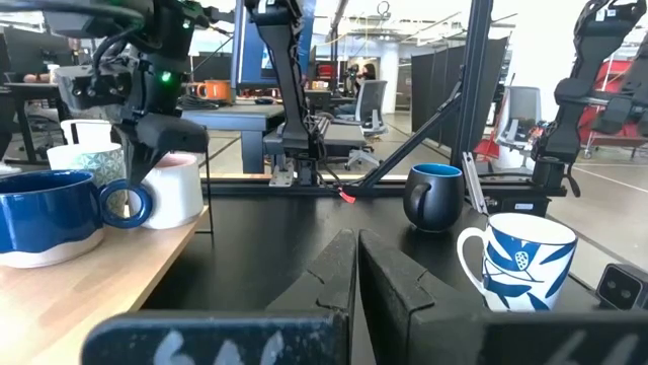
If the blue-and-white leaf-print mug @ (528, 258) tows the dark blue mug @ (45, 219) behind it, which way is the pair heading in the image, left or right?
right
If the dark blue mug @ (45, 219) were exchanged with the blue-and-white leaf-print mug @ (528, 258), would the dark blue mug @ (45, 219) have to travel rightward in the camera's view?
yes
